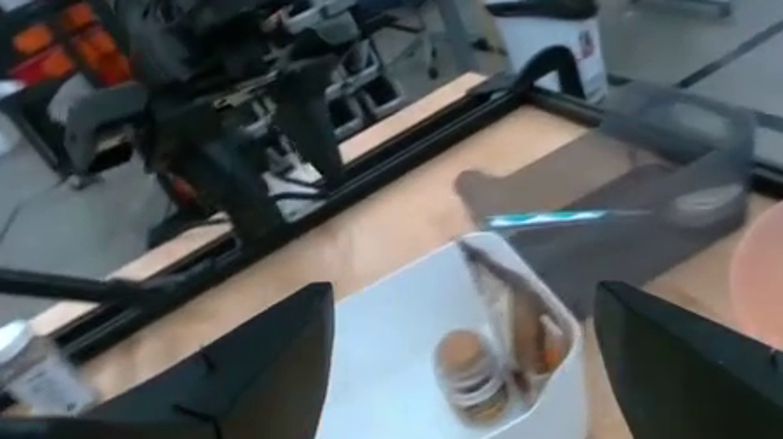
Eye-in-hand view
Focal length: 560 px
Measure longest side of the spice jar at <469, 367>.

58 mm

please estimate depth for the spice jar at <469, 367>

333 mm

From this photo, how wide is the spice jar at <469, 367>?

37 mm

